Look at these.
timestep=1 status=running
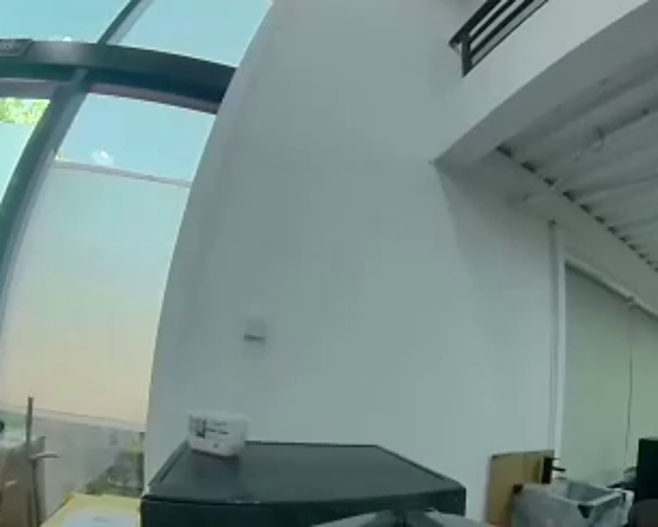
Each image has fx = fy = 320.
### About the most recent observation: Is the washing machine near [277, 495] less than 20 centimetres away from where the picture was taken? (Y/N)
N

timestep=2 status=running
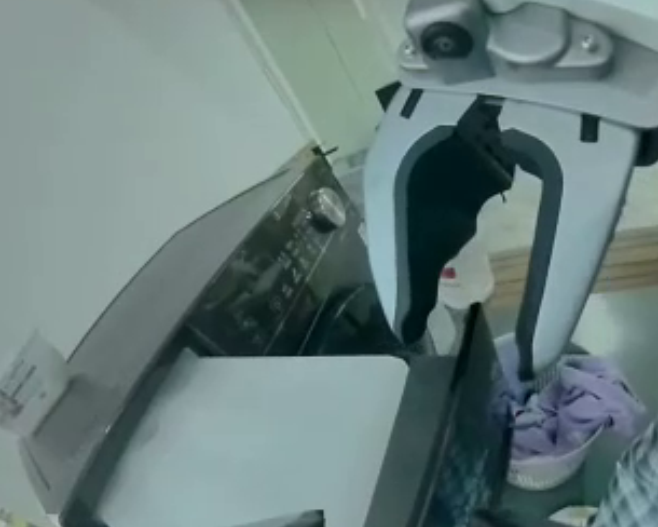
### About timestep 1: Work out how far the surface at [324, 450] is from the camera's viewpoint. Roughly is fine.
85 centimetres

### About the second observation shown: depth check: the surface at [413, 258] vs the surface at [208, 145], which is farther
the surface at [208, 145]

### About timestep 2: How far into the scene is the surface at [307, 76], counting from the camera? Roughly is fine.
281 centimetres

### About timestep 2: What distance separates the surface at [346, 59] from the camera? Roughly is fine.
363 centimetres

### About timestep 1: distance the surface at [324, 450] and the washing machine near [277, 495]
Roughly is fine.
43 centimetres

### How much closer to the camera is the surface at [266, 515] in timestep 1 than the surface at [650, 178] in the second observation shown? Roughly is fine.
119 centimetres

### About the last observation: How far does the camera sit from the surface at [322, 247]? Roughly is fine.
50 centimetres

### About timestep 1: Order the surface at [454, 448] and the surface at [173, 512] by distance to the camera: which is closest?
the surface at [173, 512]

